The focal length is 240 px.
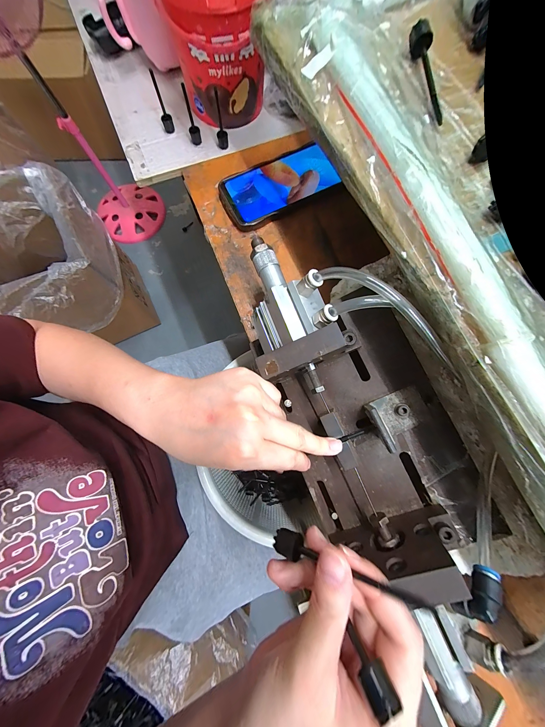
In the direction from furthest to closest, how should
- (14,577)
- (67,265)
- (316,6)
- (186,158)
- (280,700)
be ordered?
(67,265)
(186,158)
(316,6)
(14,577)
(280,700)

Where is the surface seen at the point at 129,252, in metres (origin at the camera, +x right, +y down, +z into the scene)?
(-0.636, -0.495, 1.075)

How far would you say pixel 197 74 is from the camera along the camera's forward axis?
0.299 m

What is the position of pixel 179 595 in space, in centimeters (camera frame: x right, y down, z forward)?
(-13.4, 33.3, 34.8)

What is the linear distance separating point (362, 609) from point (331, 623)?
28mm

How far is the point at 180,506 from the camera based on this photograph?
38.2cm

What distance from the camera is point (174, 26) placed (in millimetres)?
267

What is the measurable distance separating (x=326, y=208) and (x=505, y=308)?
0.259 metres

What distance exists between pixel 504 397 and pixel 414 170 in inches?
6.13

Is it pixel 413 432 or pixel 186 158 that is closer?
pixel 413 432

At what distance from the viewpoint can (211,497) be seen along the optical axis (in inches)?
16.45

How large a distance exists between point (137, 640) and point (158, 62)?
0.989 metres

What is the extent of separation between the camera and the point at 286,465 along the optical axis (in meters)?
0.171

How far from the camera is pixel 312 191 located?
32.0 centimetres

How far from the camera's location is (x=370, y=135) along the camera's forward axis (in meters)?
0.174

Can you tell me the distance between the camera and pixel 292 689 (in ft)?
0.374

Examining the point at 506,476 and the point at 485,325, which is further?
the point at 506,476

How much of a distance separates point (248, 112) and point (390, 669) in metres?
0.555

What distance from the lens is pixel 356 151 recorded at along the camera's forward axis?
0.182 m

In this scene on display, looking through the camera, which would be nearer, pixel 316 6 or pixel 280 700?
pixel 280 700

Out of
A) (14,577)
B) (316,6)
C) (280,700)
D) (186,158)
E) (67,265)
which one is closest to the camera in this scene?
(280,700)

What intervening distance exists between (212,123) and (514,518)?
584mm

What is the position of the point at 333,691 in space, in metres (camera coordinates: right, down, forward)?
(0.029, 0.155, 0.114)
